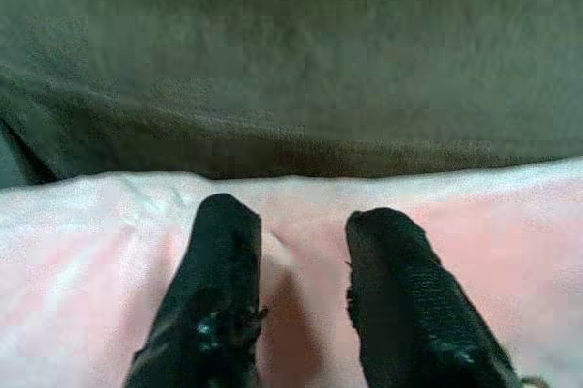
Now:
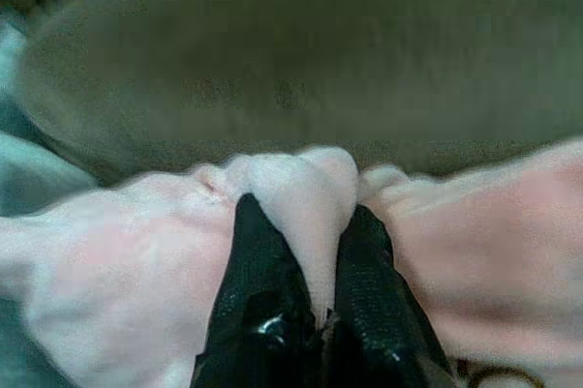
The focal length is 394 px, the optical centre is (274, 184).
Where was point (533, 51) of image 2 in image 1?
out of view
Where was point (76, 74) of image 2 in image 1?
out of view
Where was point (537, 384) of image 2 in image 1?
out of view
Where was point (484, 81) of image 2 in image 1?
[551, 74]
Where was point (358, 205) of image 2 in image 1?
on the gripper
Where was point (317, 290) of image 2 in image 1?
moved
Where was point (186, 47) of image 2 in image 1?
out of view
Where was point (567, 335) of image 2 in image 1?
out of view
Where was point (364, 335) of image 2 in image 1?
on the gripper
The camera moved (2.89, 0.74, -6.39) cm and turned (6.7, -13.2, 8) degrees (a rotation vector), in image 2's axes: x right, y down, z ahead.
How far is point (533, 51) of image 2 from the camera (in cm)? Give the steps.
Match in image 1: out of view, so can't triangulate
Estimated depth ≈ 18.9 cm
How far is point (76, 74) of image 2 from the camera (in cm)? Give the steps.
Match in image 1: out of view, so can't triangulate
Estimated depth ≈ 30.4 cm
